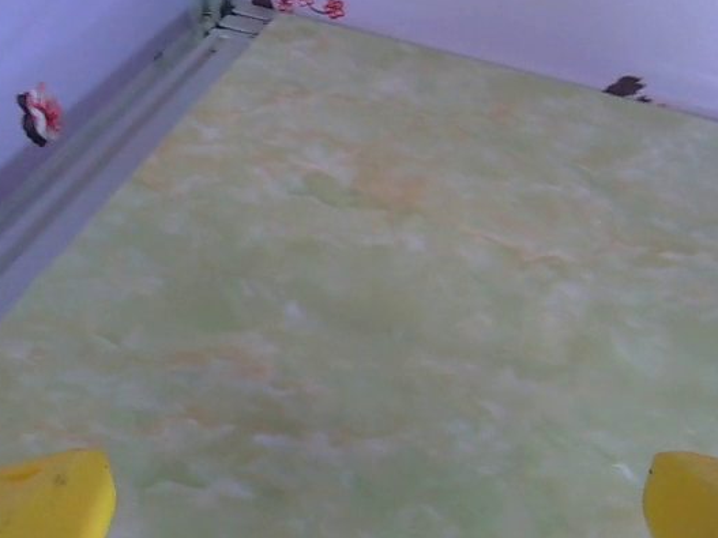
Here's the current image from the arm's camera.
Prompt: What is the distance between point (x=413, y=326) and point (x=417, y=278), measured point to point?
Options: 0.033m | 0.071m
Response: 0.033m

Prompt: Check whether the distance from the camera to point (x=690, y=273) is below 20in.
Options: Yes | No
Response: Yes

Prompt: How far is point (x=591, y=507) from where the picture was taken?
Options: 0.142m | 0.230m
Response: 0.230m

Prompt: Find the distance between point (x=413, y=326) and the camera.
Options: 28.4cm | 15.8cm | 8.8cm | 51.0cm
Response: 28.4cm

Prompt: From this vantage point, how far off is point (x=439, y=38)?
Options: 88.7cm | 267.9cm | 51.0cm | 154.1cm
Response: 51.0cm

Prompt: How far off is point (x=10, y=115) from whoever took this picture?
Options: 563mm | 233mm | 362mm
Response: 362mm

